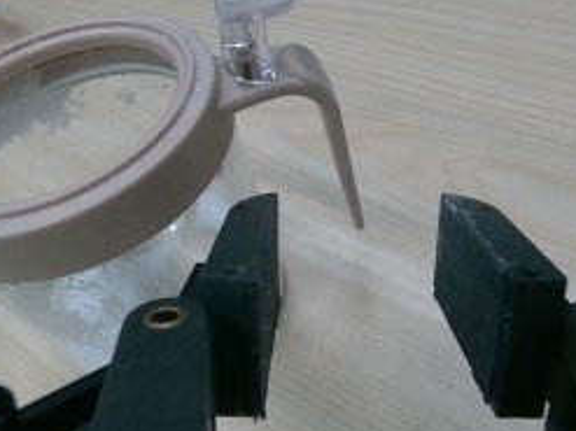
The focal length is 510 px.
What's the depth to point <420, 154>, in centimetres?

around 22 cm

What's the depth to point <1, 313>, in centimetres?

around 20 cm

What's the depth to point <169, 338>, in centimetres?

around 6 cm

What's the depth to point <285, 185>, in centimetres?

around 22 cm

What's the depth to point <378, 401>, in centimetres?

around 16 cm

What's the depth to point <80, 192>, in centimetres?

around 10 cm

